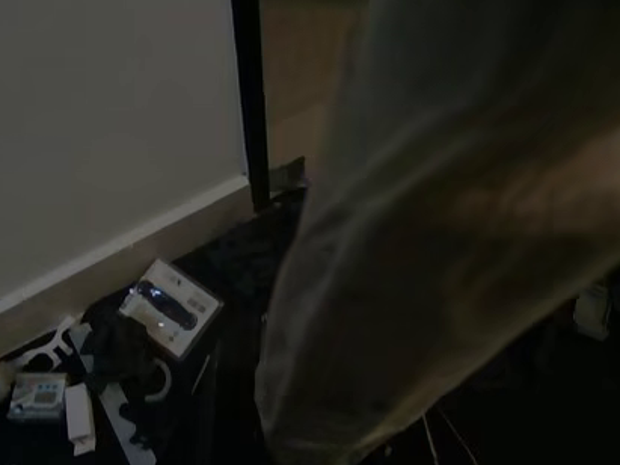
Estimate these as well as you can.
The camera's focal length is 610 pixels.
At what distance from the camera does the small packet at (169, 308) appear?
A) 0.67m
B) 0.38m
A) 0.67m
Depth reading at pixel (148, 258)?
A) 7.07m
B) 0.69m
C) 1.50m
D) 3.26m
B) 0.69m
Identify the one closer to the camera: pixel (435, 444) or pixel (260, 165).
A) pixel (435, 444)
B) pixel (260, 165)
A) pixel (435, 444)
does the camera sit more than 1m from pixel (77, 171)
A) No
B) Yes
A) No
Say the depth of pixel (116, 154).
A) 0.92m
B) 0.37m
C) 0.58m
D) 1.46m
C) 0.58m
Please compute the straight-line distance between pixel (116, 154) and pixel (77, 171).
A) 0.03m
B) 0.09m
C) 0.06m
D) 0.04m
D) 0.04m
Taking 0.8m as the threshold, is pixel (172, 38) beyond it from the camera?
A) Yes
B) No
B) No
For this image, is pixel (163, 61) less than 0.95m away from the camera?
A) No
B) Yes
B) Yes
